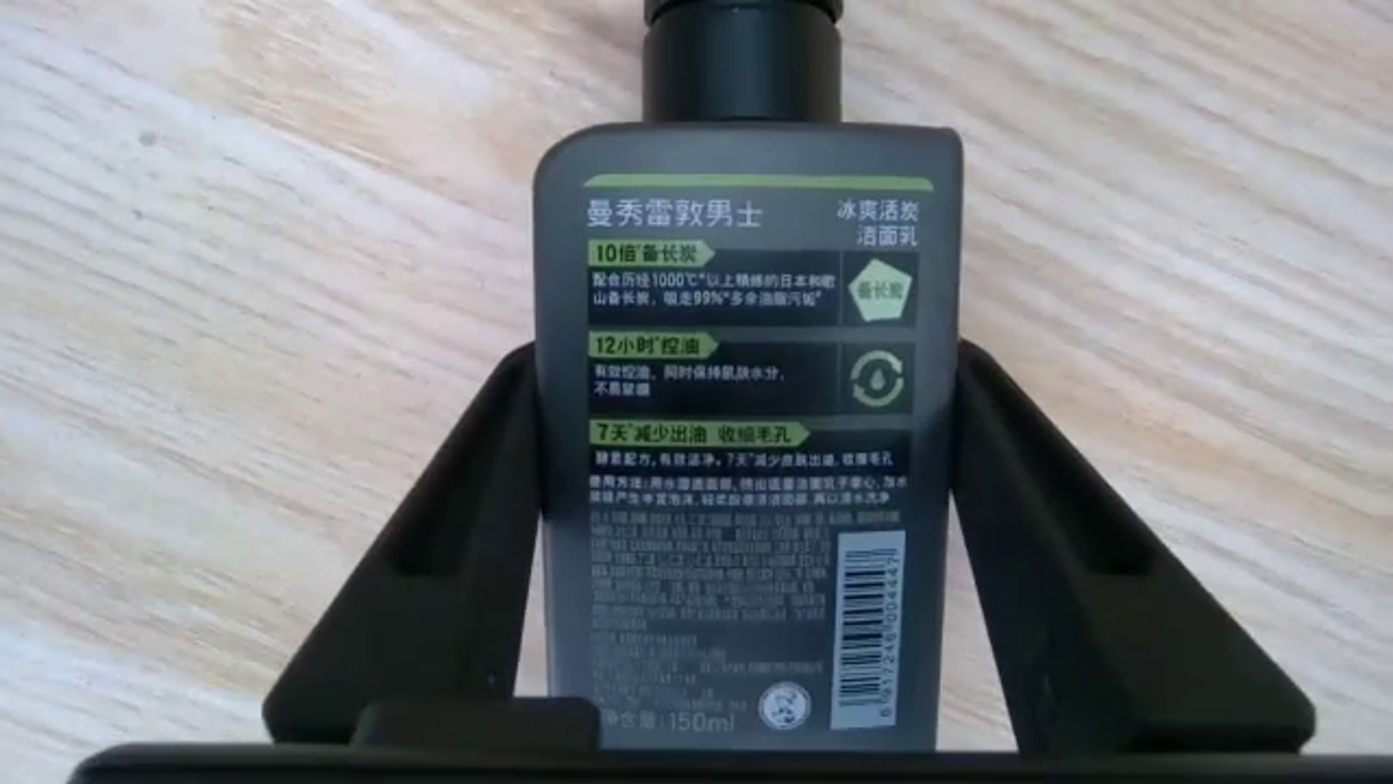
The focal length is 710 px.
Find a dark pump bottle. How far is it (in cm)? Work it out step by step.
Position in the image: (752, 218)
Endpoints: (538, 375), (952, 375)
Size in the image = 952 − 538 = 414 px
True size ≈ 6.4 cm
Depth = focal length × true size ÷ size in the image = 710 × 6.4 ÷ 414 = 11.0 cm
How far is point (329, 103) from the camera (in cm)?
14.6
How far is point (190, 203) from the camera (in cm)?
14.8
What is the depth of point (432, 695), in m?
0.065
